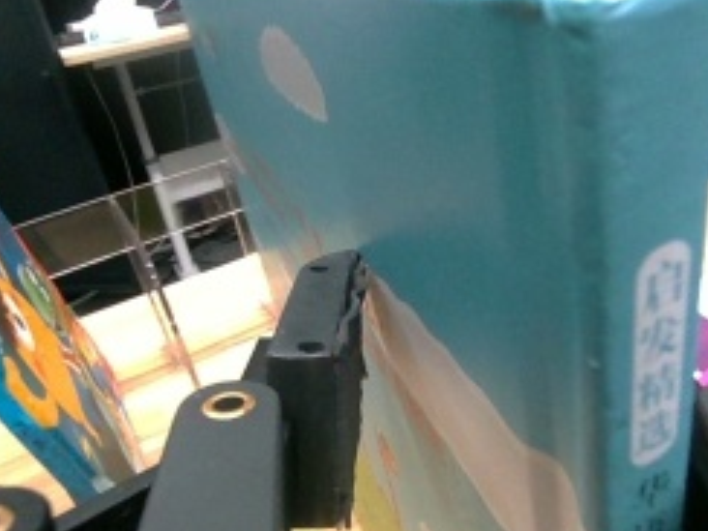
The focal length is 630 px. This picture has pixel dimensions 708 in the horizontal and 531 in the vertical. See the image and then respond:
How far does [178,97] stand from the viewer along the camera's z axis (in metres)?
1.907

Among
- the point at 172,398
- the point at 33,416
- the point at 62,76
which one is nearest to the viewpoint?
the point at 33,416

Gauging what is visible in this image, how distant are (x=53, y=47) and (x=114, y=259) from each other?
56.7 centimetres

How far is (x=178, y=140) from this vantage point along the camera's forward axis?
1.948 meters

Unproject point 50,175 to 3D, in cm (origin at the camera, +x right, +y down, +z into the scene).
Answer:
(-76.2, -22.7, 163.1)

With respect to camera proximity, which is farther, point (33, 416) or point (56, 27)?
point (56, 27)

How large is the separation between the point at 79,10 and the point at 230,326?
1.461 m

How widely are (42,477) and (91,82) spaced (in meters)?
1.590

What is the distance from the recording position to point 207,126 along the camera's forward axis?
1.975 metres

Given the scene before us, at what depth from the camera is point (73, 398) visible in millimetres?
304

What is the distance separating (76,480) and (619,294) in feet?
0.842

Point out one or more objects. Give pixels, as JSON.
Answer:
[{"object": "teal-covered book", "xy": [526, 311]}]

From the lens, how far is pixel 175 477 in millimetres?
61

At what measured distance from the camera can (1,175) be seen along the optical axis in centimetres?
167.8

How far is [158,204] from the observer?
44.4cm

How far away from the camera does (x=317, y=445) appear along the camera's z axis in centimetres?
7.8

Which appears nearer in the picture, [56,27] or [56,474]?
[56,474]

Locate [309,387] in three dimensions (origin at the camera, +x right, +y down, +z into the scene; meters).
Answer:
(-0.005, 0.015, 0.076)
